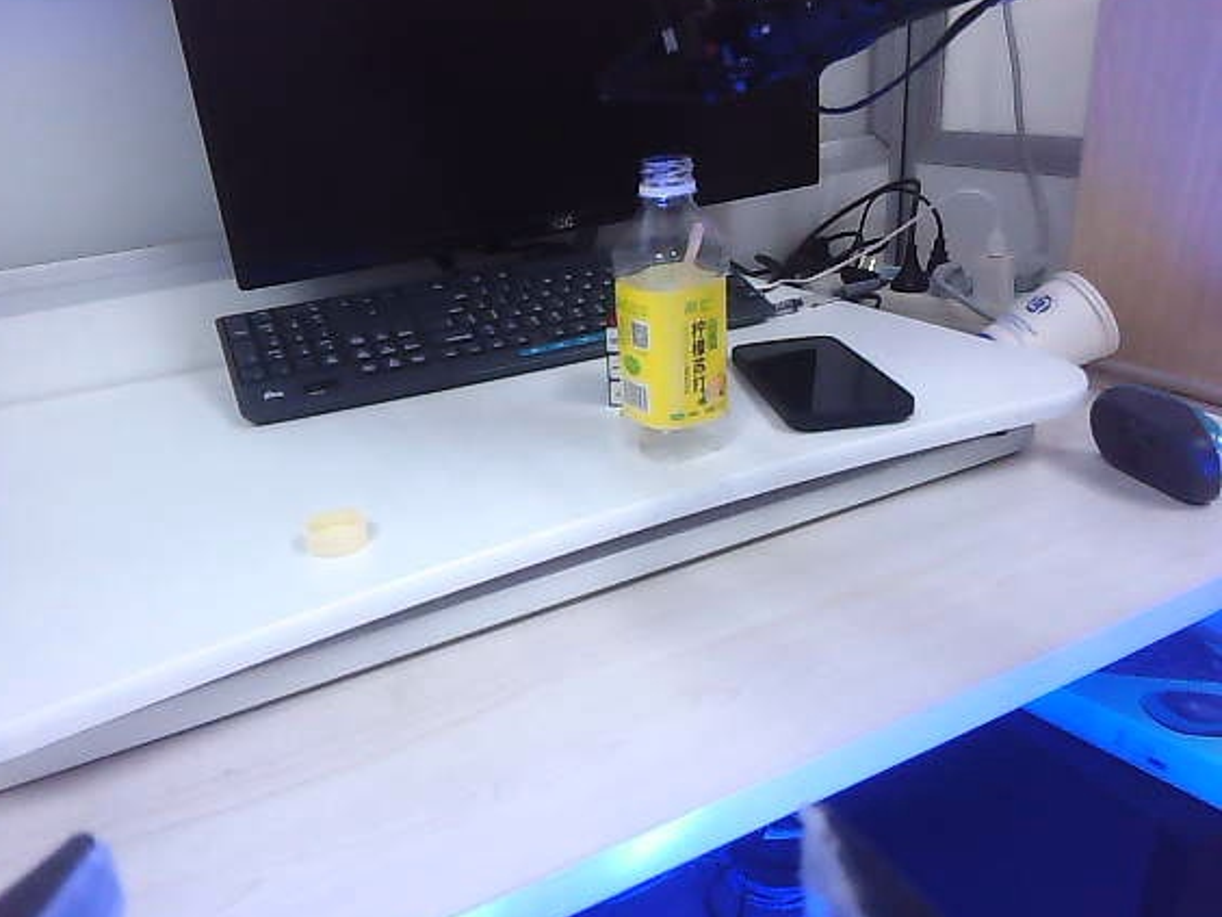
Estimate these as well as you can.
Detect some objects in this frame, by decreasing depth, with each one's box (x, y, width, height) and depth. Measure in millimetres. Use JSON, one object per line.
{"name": "black keyboard", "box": [217, 260, 554, 165], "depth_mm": 752}
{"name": "white paper cup", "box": [981, 271, 139, 93], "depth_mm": 740}
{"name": "black smartphone", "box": [732, 336, 182, 95], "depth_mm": 668}
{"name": "plastic bottle", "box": [613, 156, 117, 304], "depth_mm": 552}

